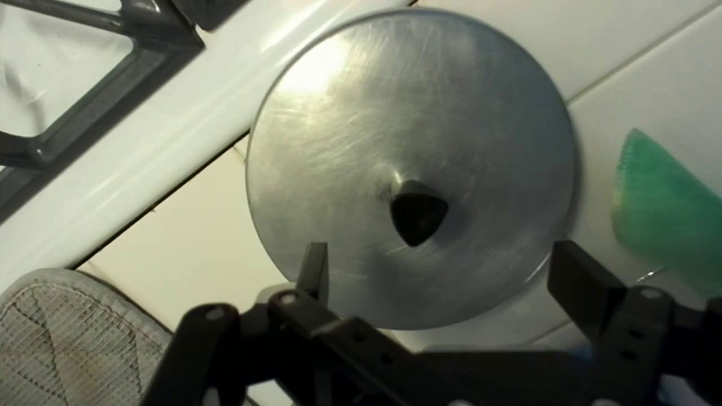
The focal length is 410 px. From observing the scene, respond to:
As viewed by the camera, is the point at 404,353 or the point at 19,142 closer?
the point at 404,353

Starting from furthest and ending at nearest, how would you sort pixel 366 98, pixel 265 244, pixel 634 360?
1. pixel 265 244
2. pixel 366 98
3. pixel 634 360

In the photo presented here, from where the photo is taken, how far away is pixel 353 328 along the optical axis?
94 mm

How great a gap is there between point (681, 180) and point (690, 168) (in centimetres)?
6.2

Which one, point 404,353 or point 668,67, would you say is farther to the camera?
point 668,67

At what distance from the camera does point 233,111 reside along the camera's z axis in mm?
214

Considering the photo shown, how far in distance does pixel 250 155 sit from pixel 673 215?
178 millimetres

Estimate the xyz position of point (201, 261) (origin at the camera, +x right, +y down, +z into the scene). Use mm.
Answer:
(-94, 32, 239)

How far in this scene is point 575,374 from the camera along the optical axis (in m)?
0.088

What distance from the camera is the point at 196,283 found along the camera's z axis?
0.243 m

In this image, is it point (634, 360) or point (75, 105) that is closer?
point (634, 360)

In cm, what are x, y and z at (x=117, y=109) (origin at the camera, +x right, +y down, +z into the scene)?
(-12.7, -5.0, 21.3)

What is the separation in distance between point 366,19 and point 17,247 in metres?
0.242

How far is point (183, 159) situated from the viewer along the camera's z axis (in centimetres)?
22.3

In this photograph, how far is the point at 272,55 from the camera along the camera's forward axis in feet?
0.669

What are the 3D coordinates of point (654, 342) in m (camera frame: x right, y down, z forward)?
(0.062, 0.029, 0.089)

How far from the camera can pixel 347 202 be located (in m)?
0.198

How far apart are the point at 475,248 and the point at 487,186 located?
0.103 feet

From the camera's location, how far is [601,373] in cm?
7.7

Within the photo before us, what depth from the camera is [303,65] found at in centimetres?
18.3

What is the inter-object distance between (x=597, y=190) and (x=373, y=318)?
134 mm

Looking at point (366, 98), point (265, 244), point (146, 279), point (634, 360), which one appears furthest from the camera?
point (146, 279)

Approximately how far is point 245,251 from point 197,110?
0.081 meters
